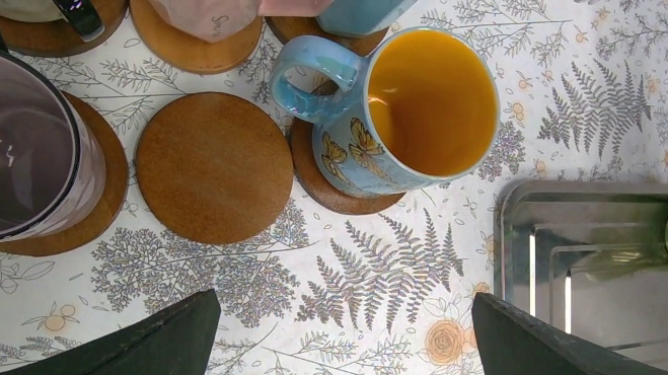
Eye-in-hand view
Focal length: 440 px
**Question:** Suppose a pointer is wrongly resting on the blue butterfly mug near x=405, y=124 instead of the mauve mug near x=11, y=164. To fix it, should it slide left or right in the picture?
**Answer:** left

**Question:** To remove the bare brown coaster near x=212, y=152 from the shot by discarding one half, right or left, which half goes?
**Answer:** left

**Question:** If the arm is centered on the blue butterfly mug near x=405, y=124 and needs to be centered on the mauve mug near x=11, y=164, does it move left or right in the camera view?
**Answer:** left

